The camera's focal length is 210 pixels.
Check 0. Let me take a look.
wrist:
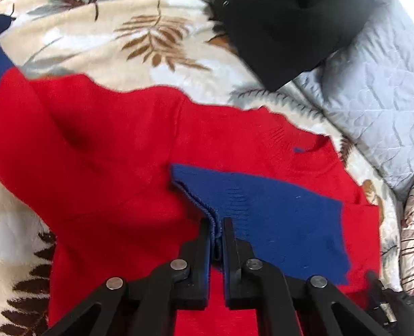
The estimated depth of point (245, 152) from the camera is 19.2 centimeters.
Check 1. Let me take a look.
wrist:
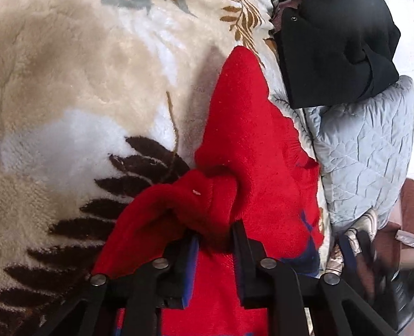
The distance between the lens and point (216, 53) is 17.0 centimeters.
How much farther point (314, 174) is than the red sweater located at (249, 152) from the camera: 20.1 centimeters.
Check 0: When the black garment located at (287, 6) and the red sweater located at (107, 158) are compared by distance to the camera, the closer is the red sweater.
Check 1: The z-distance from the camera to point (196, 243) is 9.5 centimeters.
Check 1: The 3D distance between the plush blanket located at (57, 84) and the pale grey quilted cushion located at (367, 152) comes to 55.6 centimeters.
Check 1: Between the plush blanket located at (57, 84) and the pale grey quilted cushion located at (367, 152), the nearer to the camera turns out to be the plush blanket.
